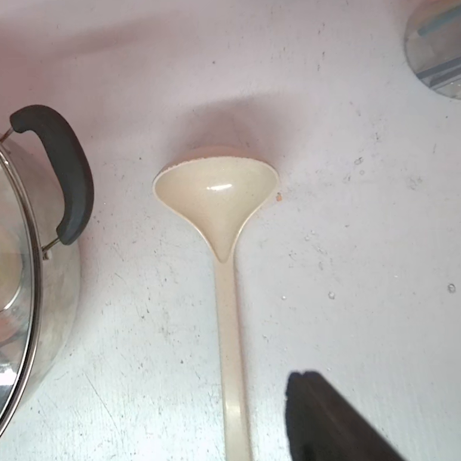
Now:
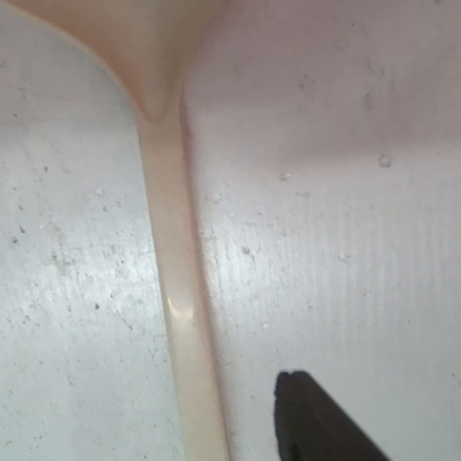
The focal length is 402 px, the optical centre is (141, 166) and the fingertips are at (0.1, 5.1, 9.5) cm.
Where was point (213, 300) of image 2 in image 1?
[247, 365]
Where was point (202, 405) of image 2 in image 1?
[238, 435]
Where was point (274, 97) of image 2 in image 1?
[277, 258]
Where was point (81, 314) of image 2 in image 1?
[172, 366]
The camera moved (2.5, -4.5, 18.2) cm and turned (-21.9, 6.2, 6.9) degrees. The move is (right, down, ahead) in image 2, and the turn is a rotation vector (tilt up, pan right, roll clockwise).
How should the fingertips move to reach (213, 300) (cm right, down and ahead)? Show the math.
In image 1: (247, 365)
Lens distortion: small, but non-square pixels can throw off triangulation
Depth ≈ 16.9 cm
Right of the camera ≈ 3.1 cm
Down from the camera ≈ 5.3 cm
From the fingertips = (right, down, depth) − fingertips = (3.1, 5.3, 16.9) − (0.1, 5.1, 9.5) = (3.0, 0.2, 7.4) cm
Between the fingers? no
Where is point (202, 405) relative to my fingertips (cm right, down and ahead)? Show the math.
In image 1: (238, 435)
Lens distortion: small
Without the rotation = (238, 435) rotated by (21.9, -6.2, -6.9) degrees = (200, 239)
Disparity in y = 239 − 405 = -166 px
Pixels from centre = 239 − 166 = 73 px
Depth = (focal length × move down − pixels from centre × move ahead) / disparity = (402 × (-4.5) − 73 × 18.2) / (-166) = (-1809 − 1328.6) / (-166) = -3137.6 / (-166) = 18.9 cm
Right of the camera ≈ 2.9 cm
Down from the camera ≈ 10.5 cm
From the fingertips = (right, down, depth) − fingertips = (2.9, 10.5, 18.9) − (0.1, 5.1, 9.5) = (2.8, 5.4, 9.4) cm
Between the fingers? no
